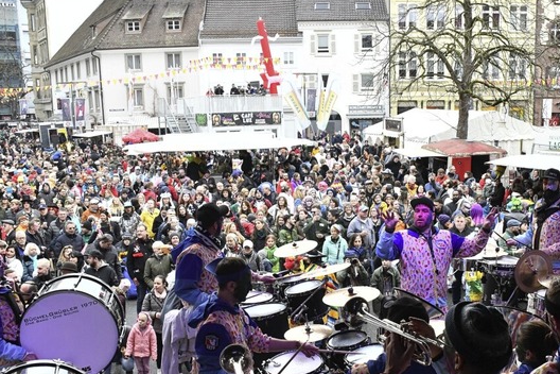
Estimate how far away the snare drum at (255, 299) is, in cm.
671.1
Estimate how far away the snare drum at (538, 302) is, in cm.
639.3
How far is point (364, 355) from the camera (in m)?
4.72
